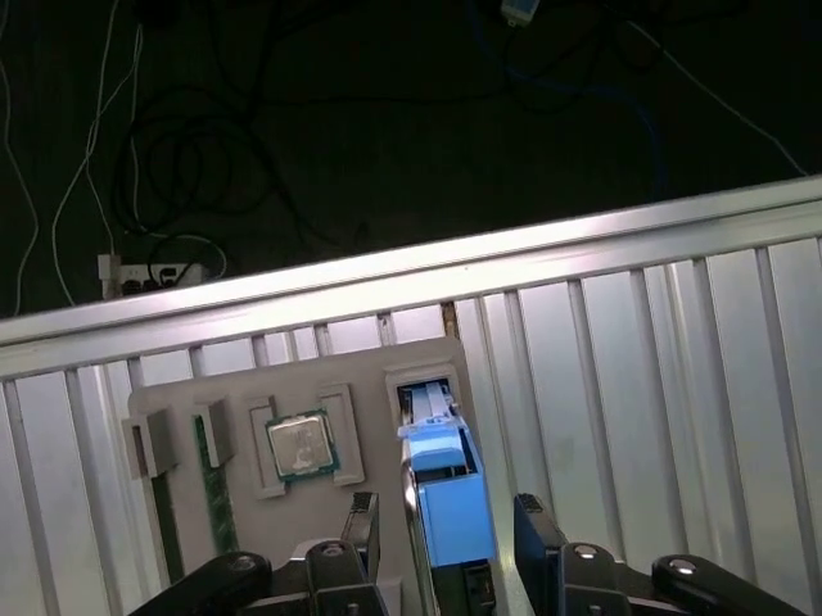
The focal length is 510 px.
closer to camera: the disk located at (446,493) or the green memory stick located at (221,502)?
the disk
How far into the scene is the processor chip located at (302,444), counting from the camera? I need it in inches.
11.6 in
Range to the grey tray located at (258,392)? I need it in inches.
12.1 in
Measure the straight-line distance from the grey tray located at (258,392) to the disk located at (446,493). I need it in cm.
18.2 cm
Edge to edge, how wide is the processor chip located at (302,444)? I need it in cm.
3.7 cm
